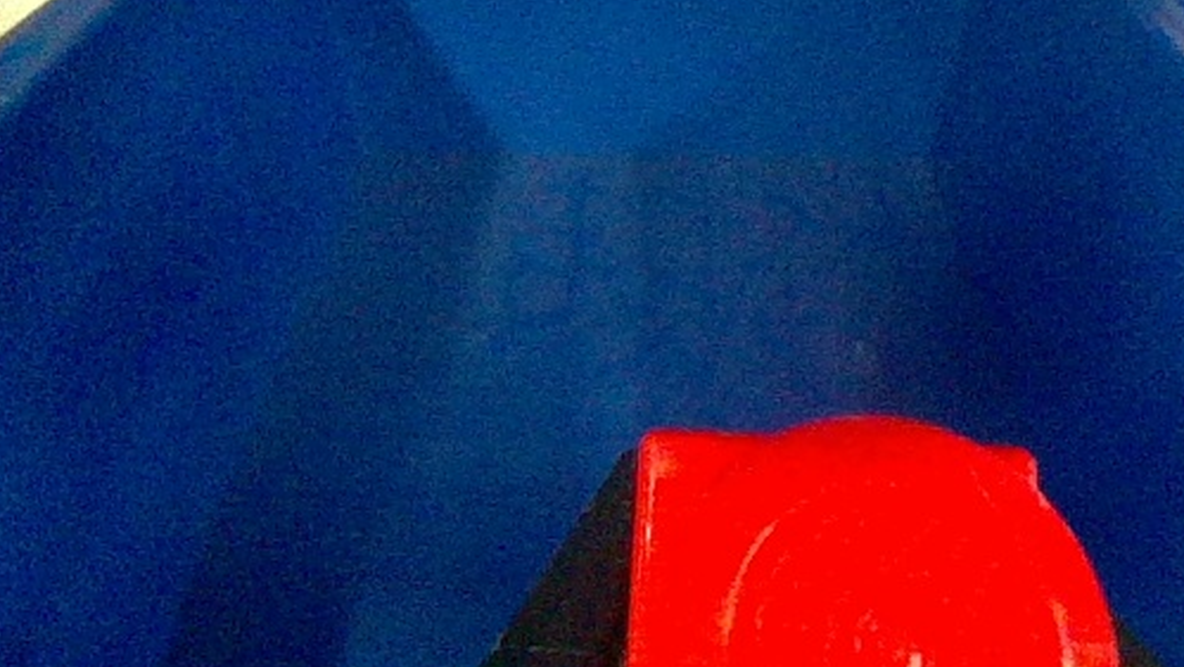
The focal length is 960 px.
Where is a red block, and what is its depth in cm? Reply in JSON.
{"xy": [862, 630], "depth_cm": 6.4}
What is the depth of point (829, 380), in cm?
41.5
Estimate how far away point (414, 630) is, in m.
0.321
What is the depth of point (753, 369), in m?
0.419
